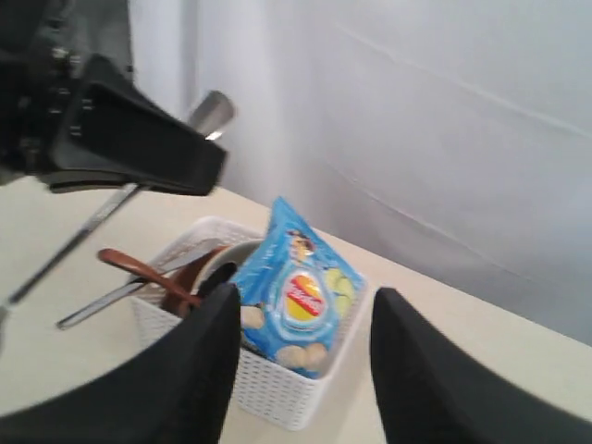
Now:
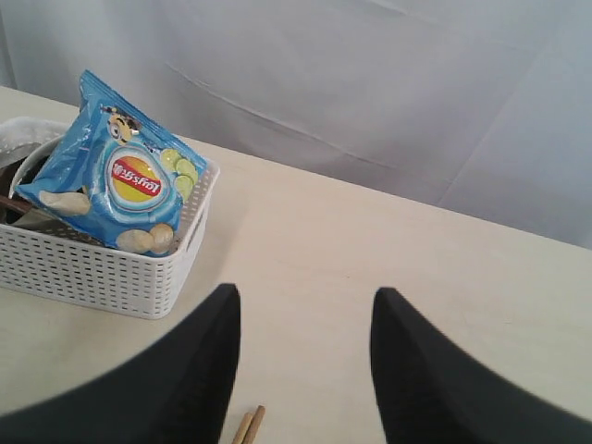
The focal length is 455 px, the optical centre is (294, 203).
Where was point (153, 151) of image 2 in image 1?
[320, 270]
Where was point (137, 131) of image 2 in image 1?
[311, 252]
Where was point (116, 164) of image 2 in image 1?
[290, 283]
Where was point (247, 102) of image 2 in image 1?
[393, 201]
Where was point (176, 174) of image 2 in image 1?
[336, 294]
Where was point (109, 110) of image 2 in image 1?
[292, 233]
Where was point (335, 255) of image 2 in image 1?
hidden
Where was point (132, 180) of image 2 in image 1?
[300, 299]
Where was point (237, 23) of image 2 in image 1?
[395, 130]
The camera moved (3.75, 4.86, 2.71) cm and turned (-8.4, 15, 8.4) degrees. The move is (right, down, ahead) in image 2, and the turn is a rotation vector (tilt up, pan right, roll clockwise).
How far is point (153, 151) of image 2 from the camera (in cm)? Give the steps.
Match in image 1: (320, 270)
Lens distortion: small
Without the rotation = (320, 270) rotated by (8.4, -15, -8.4) degrees = (205, 208)
Disparity in y = 208 - 151 = 57 px
Pixels from centre = 208 - 203 = 5 px
Depth = (focal length * move down - pixels from centre * move ahead) / disparity = (455 * 4.86 - 5 * 2.71) / 57 = (2211.3 - 13.55) / 57 = 2197.75 / 57 = 38.6 cm
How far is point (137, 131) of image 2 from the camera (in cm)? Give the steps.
Match in image 1: (311, 252)
Lens distortion: small
Without the rotation = (311, 252) rotated by (8.4, -15, -8.4) degrees = (193, 191)
Disparity in y = 191 - 131 = 60 px
Pixels from centre = 191 - 203 = -12 px
Depth = (focal length * move down - pixels from centre * move ahead) / disparity = (455 * 4.86 - (-12) * 2.71) / 60 = (2211.3 - (-32.52)) / 60 = 2243.82 / 60 = 37.4 cm
